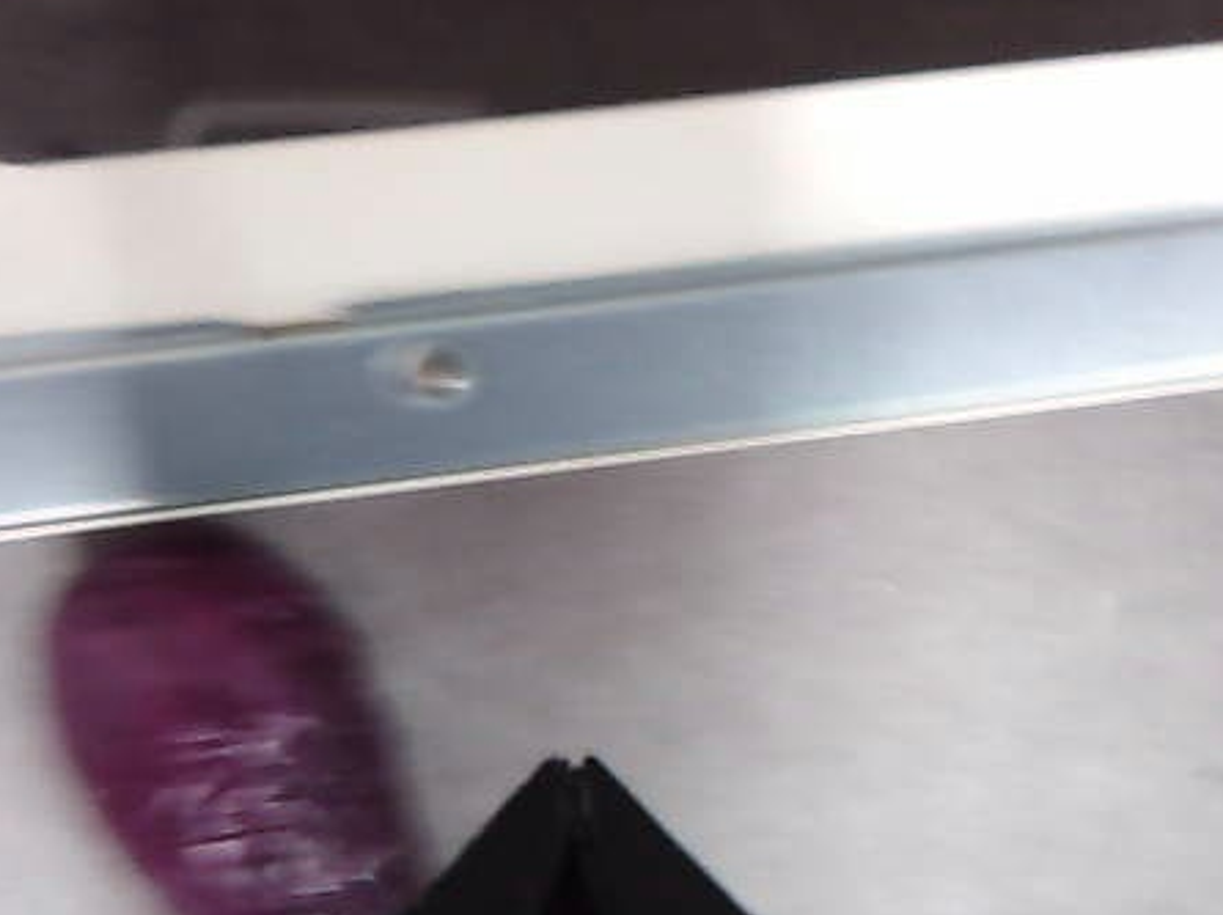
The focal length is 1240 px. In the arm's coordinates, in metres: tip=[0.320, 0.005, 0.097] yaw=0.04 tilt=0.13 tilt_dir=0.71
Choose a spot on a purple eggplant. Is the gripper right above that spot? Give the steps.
Purple eggplant: at (229, 751)
Spot straight below the gripper: (522, 570)
Error right in the picture ≈ -0.044 m
Error up in the picture ≈ -0.013 m
Picture right, in the arm's axes = (cos(yaw), sin(yaw)) = (cos(0.04), sin(0.04)) = (0.999, 0.040)
Picture up, in the arm's axes = (-sin(yaw), cos(yaw)) = (-0.040, 0.999)
Move = error right * picture right + error up * picture up = -0.044 * (0.999, 0.040) + (-0.013) * (-0.040, 0.999) = (-0.043, -0.015) m
New position = tip + move = (0.320, 0.005) + (-0.043, -0.015) = (0.277, -0.010) m
Length of the move = sqrt((-0.043)^2 + (-0.015)^2) = 0.046 m
Lined up (within 0.02 m)? 0.046 >= 0.02, so no
